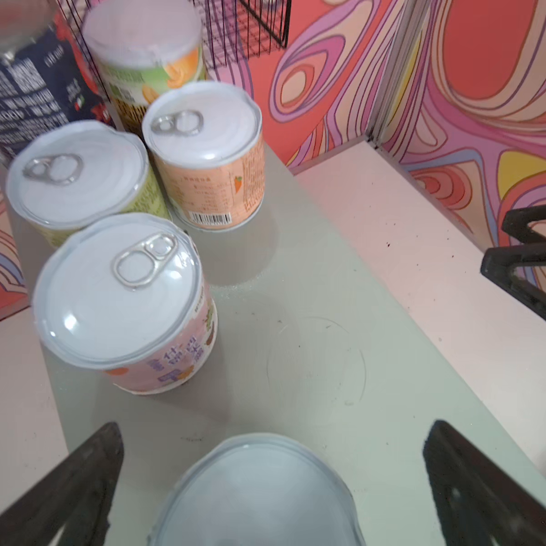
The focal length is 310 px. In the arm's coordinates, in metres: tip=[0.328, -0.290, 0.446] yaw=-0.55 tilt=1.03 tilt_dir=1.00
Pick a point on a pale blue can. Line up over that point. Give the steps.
Pale blue can: at (254, 492)
Going straight down, the gripper lands at: (267, 450)
Gap right in the picture ≈ -0.005 m
Gap up in the picture ≈ -0.013 m
Picture right, in the arm's axes = (cos(yaw), sin(yaw)) = (cos(-0.55), sin(-0.55)) = (0.853, -0.523)
Picture up, in the arm's axes = (-sin(yaw), cos(yaw)) = (0.523, 0.853)
Move = gap right * picture right + gap up * picture up = -0.005 * (0.853, -0.523) + (-0.013) * (0.523, 0.853) = (-0.011, -0.008) m
Target = tip + move = (0.328, -0.290) + (-0.011, -0.008) = (0.317, -0.298) m
Length of the move = sqrt((-0.011)^2 + (-0.008)^2) = 0.014 m
Lined up before moving (within 0.02 m)? 0.014 < 0.02, so yes
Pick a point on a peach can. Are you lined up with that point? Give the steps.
Peach can: at (210, 156)
Going straight down, the gripper lands at: (267, 450)
Gap right in the picture ≈ -0.034 m
Gap up in the picture ≈ 0.145 m
Picture right, in the arm's axes = (cos(yaw), sin(yaw)) = (cos(-0.55), sin(-0.55)) = (0.853, -0.523)
Picture up, in the arm's axes = (-sin(yaw), cos(yaw)) = (0.523, 0.853)
Move = gap right * picture right + gap up * picture up = -0.034 * (0.853, -0.523) + 0.145 * (0.523, 0.853) = (0.047, 0.141) m
Target = tip + move = (0.328, -0.290) + (0.047, 0.141) = (0.375, -0.149) m
Length of the move = sqrt(0.047^2 + 0.141^2) = 0.149 m
Lined up (within 0.02 m)? 0.149 >= 0.02, so no
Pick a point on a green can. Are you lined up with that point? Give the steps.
Green can: at (78, 180)
Going straight down, the gripper lands at: (267, 450)
Gap right in the picture ≈ -0.107 m
Gap up in the picture ≈ 0.126 m
Picture right, in the arm's axes = (cos(yaw), sin(yaw)) = (cos(-0.55), sin(-0.55)) = (0.853, -0.523)
Picture up, in the arm's axes = (-sin(yaw), cos(yaw)) = (0.523, 0.853)
Move = gap right * picture right + gap up * picture up = -0.107 * (0.853, -0.523) + 0.126 * (0.523, 0.853) = (-0.025, 0.163) m
Target = tip + move = (0.328, -0.290) + (-0.025, 0.163) = (0.303, -0.127) m
Length of the move = sqrt((-0.025)^2 + 0.163^2) = 0.165 m
Lined up (within 0.02 m)? 0.165 >= 0.02, so no
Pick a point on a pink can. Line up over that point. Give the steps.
Pink can: at (125, 292)
Going straight down, the gripper lands at: (267, 450)
Gap right in the picture ≈ -0.066 m
Gap up in the picture ≈ 0.060 m
Picture right, in the arm's axes = (cos(yaw), sin(yaw)) = (cos(-0.55), sin(-0.55)) = (0.853, -0.523)
Picture up, in the arm's axes = (-sin(yaw), cos(yaw)) = (0.523, 0.853)
Move = gap right * picture right + gap up * picture up = -0.066 * (0.853, -0.523) + 0.060 * (0.523, 0.853) = (-0.025, 0.086) m
Target = tip + move = (0.328, -0.290) + (-0.025, 0.086) = (0.303, -0.204) m
Length of the move = sqrt((-0.025)^2 + 0.086^2) = 0.090 m
Lined up before moving (within 0.02 m)? 0.090 >= 0.02, so no
